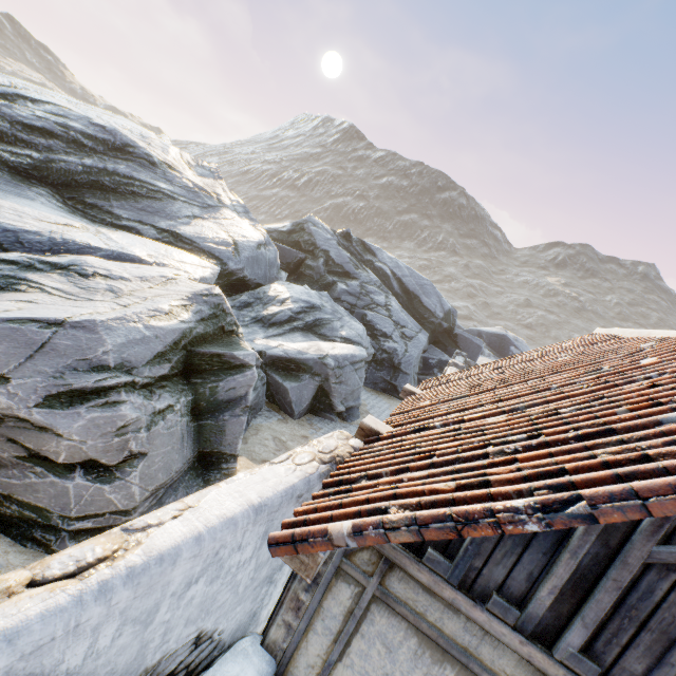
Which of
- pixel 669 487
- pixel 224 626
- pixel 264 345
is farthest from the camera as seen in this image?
pixel 264 345

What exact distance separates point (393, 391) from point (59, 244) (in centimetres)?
1430

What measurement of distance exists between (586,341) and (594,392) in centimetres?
425

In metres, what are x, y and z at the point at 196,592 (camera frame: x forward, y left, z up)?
(2.51, 1.05, -1.88)

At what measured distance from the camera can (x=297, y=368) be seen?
11141 millimetres

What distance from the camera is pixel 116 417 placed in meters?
4.34

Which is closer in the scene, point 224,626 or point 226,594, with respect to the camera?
point 226,594

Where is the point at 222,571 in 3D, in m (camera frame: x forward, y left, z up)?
(2.68, 0.92, -1.86)

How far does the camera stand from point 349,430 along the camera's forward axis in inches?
459

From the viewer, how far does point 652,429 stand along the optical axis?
2.21 m

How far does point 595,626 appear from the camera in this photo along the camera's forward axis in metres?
2.21

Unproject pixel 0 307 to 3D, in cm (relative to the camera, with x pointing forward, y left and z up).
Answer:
(459, 458, 41)

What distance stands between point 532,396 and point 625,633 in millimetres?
2290

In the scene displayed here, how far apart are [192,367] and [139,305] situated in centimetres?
138

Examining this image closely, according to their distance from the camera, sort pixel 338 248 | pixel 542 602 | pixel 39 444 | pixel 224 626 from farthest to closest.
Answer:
pixel 338 248
pixel 39 444
pixel 224 626
pixel 542 602

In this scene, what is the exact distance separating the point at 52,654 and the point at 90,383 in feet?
10.8

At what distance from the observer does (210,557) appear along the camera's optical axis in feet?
8.00

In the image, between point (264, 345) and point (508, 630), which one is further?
point (264, 345)

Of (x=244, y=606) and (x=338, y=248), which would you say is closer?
(x=244, y=606)

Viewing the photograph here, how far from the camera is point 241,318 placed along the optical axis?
497 inches

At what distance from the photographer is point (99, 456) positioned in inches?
168

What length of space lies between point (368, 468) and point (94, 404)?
11.4 feet

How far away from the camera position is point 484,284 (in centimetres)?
7638
